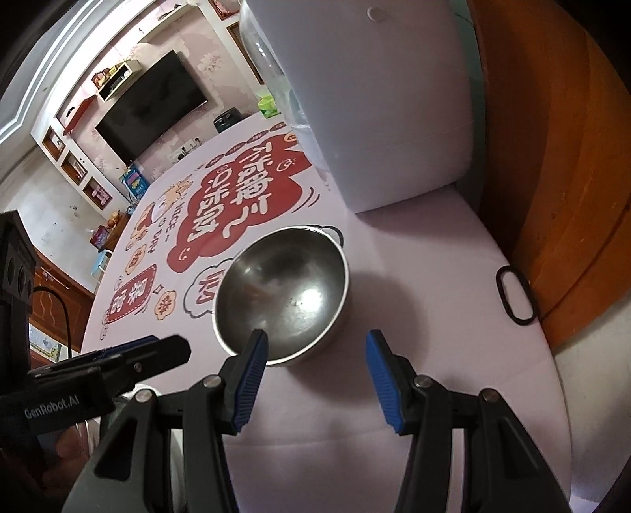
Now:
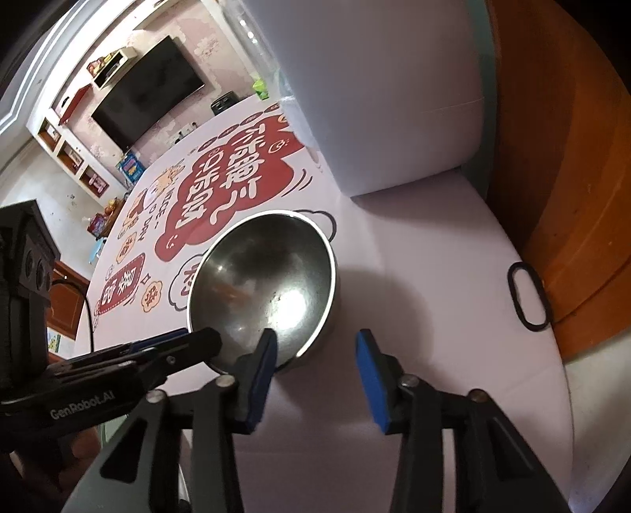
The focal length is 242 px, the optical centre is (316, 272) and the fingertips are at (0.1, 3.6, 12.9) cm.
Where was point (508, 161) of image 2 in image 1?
[496, 177]
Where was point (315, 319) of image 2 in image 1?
[327, 319]
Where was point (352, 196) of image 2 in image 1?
[357, 212]
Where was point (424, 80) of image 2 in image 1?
[421, 107]
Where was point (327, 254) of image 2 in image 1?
[342, 262]
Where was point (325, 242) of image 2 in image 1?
[340, 251]
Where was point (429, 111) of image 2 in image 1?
[426, 135]
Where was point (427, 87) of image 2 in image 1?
[424, 113]
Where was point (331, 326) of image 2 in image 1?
[340, 325]
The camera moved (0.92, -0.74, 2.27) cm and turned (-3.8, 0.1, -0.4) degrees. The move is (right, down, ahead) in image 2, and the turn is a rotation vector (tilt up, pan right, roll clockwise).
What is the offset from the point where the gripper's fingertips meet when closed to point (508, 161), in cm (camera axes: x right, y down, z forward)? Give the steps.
Match in image 1: (496, 177)
Lens distortion: too large to triangulate
Depth by eye ~ 13.5 cm
Right of the camera ~ 15.6 cm
Down from the camera ~ -9.0 cm
Offset = (right, down, depth) - fingertips = (15.6, -9.0, 13.5) - (0.1, 3.6, 12.9) = (15.5, -12.6, 0.6) cm
Is that point where the fingertips would close? no
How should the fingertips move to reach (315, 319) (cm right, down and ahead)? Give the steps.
Match in image 1: (327, 319)
Lens distortion: too large to triangulate
Depth by eye ~ 15.4 cm
Right of the camera = (x - centre x) * depth / focal length = (315 - 316) * 15.4 / 242 = -0.1 cm
Down from the camera = (y - centre y) * depth / focal length = (319 - 272) * 15.4 / 242 = 3.0 cm
Offset = (right, down, depth) - fingertips = (-0.1, 3.0, 15.4) - (0.1, 3.6, 12.9) = (-0.2, -0.6, 2.5) cm
Is that point where the fingertips would close? no
